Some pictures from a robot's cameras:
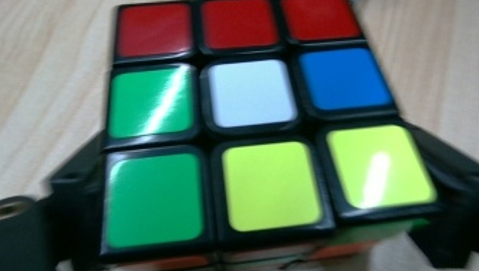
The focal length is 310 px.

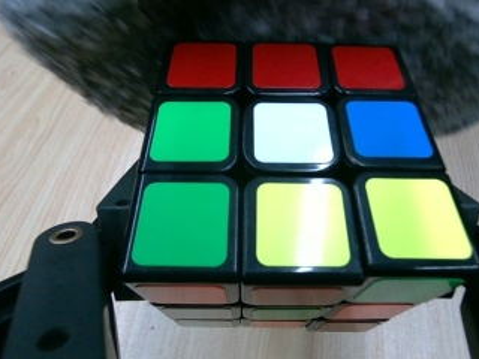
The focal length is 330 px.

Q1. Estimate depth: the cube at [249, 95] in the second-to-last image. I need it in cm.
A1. 6.9 cm

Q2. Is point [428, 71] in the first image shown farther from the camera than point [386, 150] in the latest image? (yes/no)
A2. yes

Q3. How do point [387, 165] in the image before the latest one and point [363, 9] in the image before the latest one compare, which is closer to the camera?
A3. point [387, 165] in the image before the latest one

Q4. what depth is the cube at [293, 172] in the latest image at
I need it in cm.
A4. 6.7 cm

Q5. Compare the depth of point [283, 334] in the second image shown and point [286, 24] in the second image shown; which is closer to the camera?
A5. point [286, 24] in the second image shown

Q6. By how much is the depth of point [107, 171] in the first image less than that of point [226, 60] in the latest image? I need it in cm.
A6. 2.2 cm

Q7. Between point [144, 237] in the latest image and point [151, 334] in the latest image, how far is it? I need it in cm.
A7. 13.0 cm

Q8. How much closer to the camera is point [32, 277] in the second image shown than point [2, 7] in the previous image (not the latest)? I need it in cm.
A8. 9.2 cm

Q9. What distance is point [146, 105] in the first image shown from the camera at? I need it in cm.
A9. 6.7 cm

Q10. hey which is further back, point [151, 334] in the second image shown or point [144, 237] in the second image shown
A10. point [151, 334] in the second image shown

